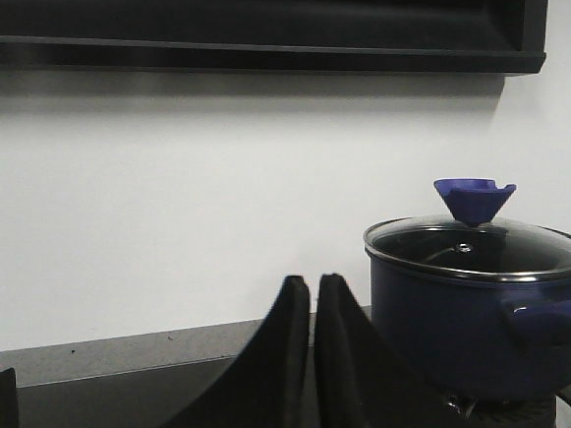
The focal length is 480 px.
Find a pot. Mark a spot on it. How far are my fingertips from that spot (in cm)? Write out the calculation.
Where the fingertips would meet: pixel (313, 310), depth ≈ 11.6 cm
Pot: pixel (479, 294), depth ≈ 30.0 cm
Forward = object depth − fingertip depth = 30.0 − 11.6 = 18.4 cm
Right of the fingertips ≈ 10.1 cm
Down from the fingertips ≈ 4.2 cm
Distance = √(forward² + right² + down²) = √(18.4² + 10.1² + 4.2²) = 21.4 cm
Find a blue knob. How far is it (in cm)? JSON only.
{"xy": [475, 201], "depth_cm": 35.6}
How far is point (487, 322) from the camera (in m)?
0.299
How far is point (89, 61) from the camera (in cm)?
46.4
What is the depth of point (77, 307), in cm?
55.0
